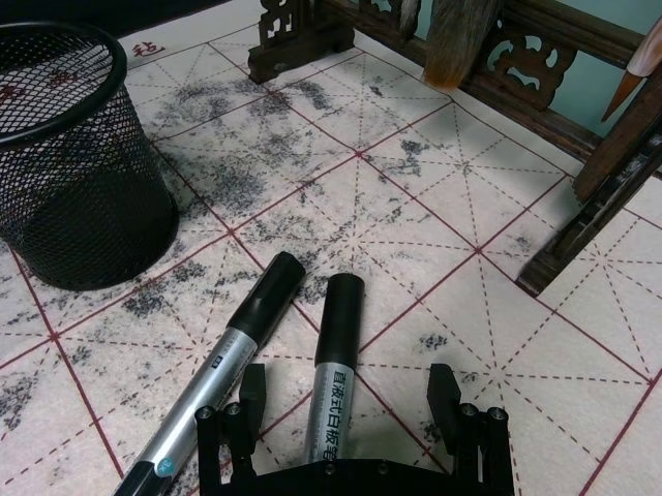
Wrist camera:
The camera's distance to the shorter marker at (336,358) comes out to 17.4 centimeters.
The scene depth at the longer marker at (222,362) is 17.5 centimeters.
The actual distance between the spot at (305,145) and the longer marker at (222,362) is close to 16.1 centimeters.
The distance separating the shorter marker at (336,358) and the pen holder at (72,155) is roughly 13.2 centimeters.
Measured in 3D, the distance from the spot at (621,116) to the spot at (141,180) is 22.2 centimeters.
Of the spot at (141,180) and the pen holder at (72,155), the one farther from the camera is the spot at (141,180).
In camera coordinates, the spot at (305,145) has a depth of 27.9 centimeters.
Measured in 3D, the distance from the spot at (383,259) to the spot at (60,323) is 16.6 centimeters.
